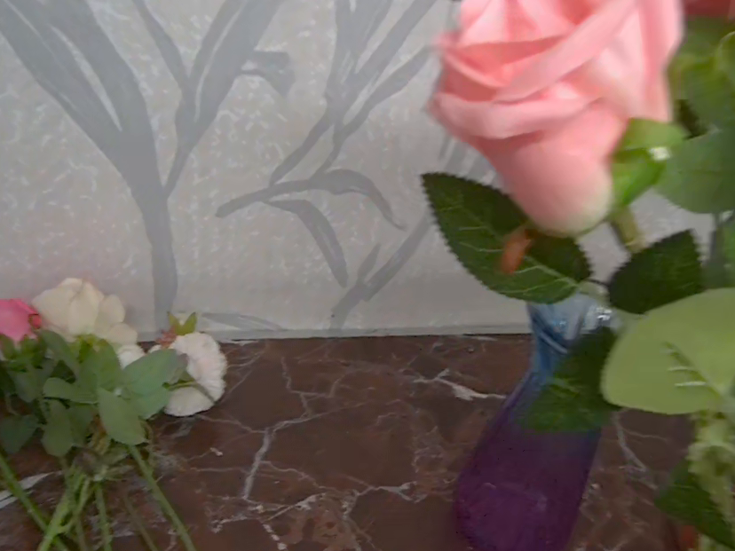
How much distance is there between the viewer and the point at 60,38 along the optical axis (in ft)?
1.762

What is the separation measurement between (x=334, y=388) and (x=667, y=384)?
1.634ft

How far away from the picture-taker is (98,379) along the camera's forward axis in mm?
518

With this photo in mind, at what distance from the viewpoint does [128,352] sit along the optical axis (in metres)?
0.555

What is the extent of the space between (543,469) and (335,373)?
0.917ft

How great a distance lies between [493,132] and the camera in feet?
0.420

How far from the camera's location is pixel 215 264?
2.226 feet

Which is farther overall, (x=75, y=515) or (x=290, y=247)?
(x=290, y=247)

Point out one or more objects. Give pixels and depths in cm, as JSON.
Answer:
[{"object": "purple-blue vase", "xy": [527, 477], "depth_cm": 44.6}]

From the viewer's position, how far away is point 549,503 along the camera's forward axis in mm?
453

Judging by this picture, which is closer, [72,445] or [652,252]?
[652,252]

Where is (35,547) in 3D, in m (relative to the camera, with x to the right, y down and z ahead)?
(-0.252, 0.195, 0.440)

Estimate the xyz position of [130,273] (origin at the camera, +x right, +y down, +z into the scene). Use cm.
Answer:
(-25.6, 0.2, 65.7)

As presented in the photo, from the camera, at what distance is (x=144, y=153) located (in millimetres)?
602

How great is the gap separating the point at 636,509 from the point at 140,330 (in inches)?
22.27

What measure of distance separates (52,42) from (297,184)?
246 mm

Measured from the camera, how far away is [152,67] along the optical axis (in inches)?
22.33

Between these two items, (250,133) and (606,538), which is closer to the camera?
(606,538)
